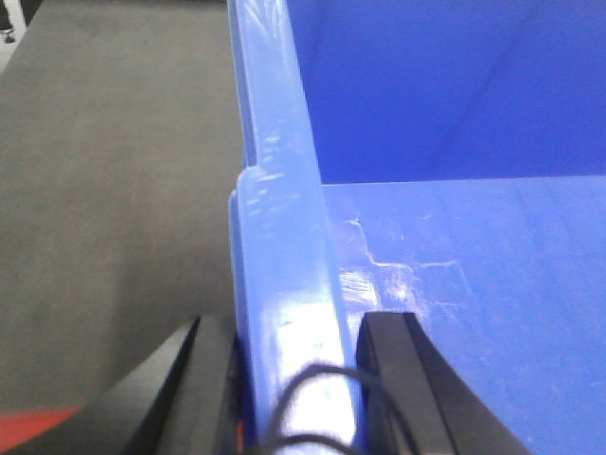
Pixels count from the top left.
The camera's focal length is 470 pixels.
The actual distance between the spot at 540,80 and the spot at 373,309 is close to 6.4 inches.
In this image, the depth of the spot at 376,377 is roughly 3.4 inches.
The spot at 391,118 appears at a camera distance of 11.1 inches.
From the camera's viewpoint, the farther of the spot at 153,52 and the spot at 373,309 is the spot at 153,52.
